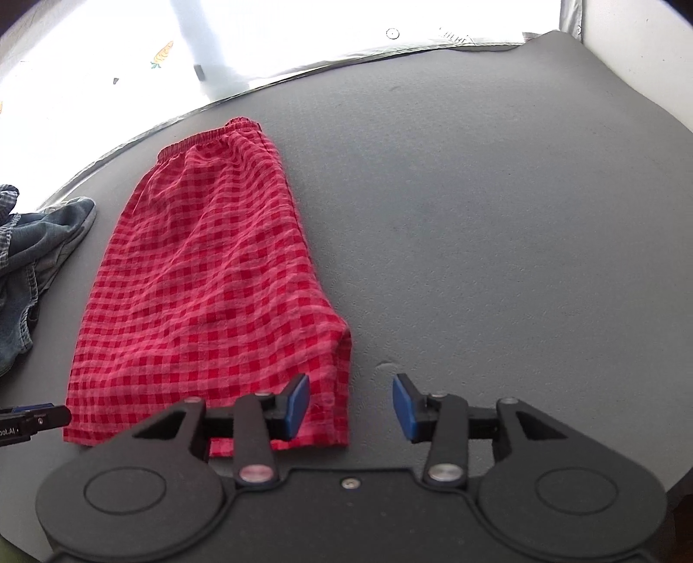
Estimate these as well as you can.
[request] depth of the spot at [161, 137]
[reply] Approx. 20.2 inches.
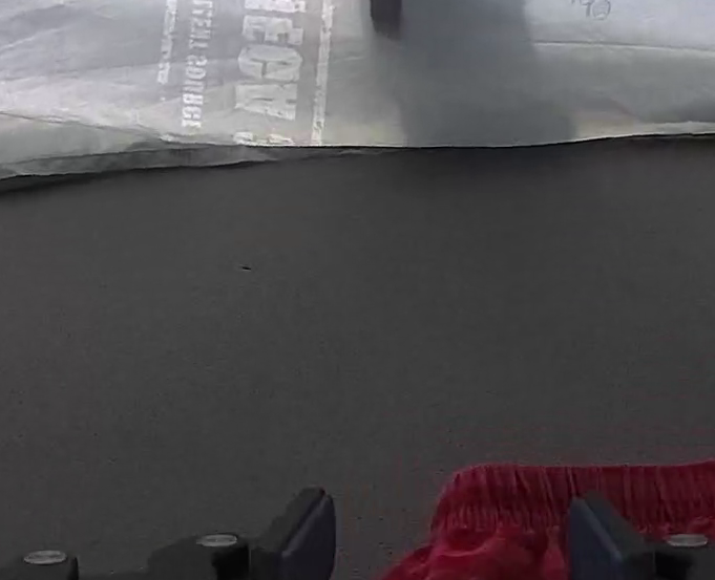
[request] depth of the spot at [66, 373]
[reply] Approx. 12.8 inches.
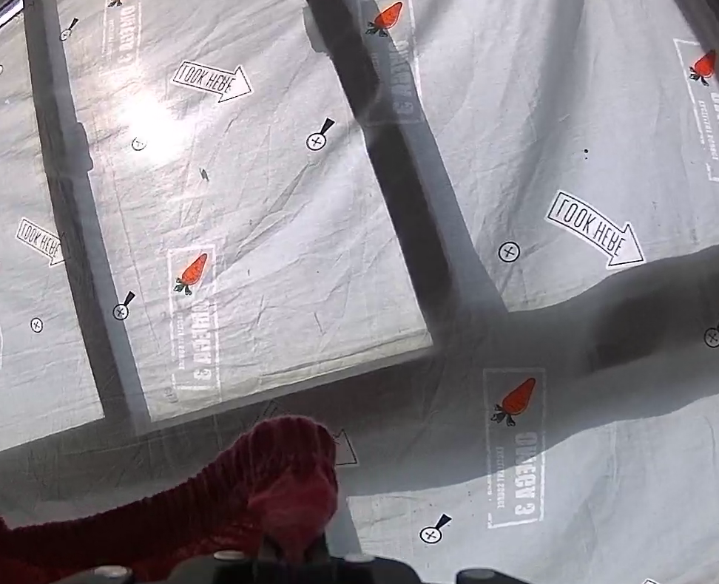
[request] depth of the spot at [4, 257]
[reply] Approx. 35.5 inches.
